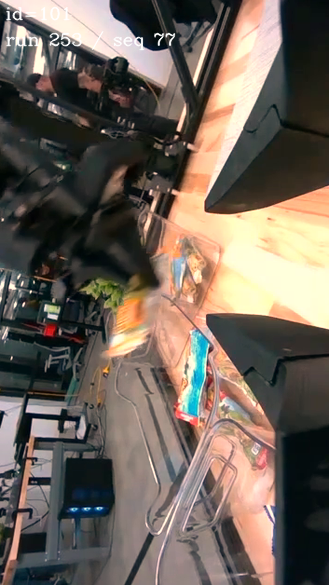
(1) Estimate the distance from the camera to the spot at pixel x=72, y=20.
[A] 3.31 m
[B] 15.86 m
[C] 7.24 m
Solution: [A] 3.31 m
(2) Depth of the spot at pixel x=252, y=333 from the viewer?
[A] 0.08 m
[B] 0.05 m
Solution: [A] 0.08 m
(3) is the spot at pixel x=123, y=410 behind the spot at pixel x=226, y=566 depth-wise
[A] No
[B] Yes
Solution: [B] Yes
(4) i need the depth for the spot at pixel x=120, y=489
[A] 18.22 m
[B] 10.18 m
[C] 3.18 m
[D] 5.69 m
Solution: [C] 3.18 m
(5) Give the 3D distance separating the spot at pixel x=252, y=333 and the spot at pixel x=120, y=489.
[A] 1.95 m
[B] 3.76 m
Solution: [B] 3.76 m
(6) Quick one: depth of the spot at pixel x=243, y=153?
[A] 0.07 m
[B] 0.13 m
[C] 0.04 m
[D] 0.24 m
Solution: [A] 0.07 m
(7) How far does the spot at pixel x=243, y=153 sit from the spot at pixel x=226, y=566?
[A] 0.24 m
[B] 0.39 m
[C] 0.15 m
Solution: [B] 0.39 m
